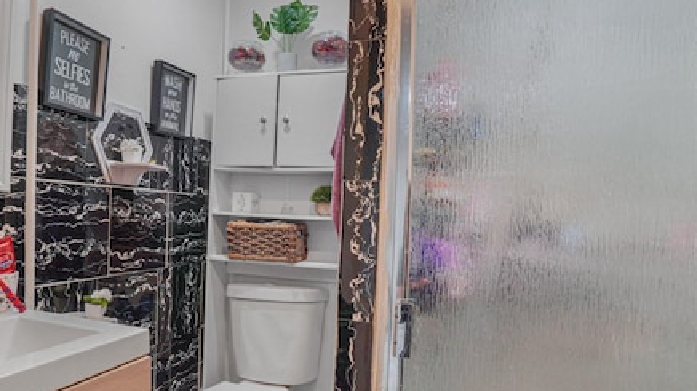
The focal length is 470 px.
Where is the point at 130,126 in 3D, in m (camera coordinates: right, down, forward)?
(-0.86, -0.27, 1.79)

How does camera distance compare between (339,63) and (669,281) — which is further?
(339,63)

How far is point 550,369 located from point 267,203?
1644mm

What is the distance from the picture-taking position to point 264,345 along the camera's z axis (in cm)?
211

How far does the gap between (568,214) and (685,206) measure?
195mm

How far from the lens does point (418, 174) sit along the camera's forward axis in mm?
1125

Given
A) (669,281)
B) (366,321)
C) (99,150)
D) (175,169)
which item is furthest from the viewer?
(175,169)

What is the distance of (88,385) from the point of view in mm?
926

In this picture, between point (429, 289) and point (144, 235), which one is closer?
point (429, 289)

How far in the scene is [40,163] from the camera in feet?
4.52

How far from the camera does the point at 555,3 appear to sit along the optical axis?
3.52ft

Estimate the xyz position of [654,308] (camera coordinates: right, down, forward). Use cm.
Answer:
(59, 23, 99)

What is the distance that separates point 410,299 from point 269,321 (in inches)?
46.7

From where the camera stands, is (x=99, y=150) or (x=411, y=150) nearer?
(x=411, y=150)

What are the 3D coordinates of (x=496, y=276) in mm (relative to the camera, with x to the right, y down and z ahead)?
(319, 182, 1066)

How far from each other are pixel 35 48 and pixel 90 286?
2.62 ft

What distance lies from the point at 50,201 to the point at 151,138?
1.90 feet

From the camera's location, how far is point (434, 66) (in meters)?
1.14

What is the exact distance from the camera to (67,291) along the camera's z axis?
1.47m

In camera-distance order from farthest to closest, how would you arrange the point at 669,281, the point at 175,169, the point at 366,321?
the point at 175,169 > the point at 366,321 > the point at 669,281

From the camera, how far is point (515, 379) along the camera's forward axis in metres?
1.04

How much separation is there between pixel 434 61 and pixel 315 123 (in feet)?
3.59

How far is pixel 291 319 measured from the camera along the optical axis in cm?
211
